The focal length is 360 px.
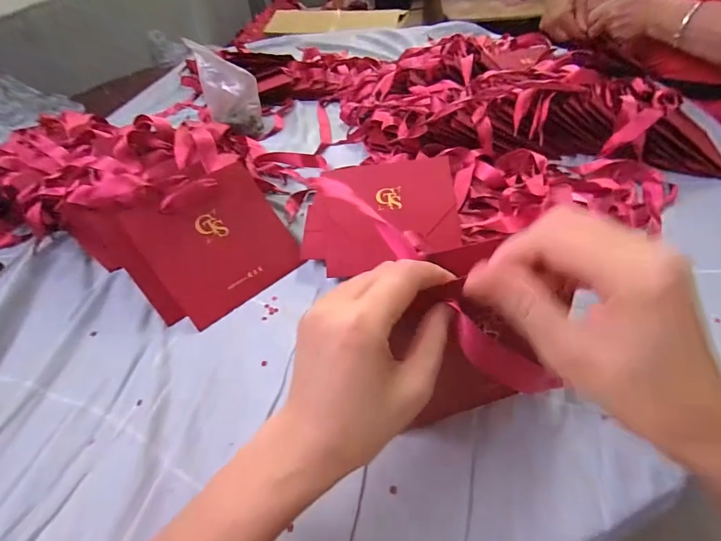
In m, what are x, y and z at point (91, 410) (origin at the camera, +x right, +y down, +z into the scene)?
(-0.233, 0.121, 0.312)

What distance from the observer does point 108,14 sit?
3.977 ft

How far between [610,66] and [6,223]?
1.063 metres

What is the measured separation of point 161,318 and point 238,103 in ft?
1.414

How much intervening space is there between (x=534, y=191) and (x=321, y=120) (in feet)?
1.439

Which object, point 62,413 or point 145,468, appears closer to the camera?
point 145,468

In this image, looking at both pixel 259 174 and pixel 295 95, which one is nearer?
pixel 259 174

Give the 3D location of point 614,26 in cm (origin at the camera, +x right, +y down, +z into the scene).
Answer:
(45.9, -44.2, 65.5)

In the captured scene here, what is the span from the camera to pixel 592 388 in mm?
149

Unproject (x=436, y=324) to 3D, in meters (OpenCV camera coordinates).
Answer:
(0.041, 0.029, 0.196)

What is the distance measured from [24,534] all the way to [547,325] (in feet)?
1.192

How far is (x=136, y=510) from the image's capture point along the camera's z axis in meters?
0.253

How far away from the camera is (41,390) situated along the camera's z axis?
32.7 cm

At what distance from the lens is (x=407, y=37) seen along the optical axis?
102.2cm

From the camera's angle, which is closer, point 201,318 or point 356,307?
point 356,307

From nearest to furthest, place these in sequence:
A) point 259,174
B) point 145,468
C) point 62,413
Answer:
1. point 145,468
2. point 62,413
3. point 259,174

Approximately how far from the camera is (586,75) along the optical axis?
0.508 meters

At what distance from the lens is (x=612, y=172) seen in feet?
1.588

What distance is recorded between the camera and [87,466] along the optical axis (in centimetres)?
27.9

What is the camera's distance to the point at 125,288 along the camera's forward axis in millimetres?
417

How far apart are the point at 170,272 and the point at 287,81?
559mm

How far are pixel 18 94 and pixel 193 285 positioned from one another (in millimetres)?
836

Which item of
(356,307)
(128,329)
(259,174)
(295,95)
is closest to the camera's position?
(356,307)
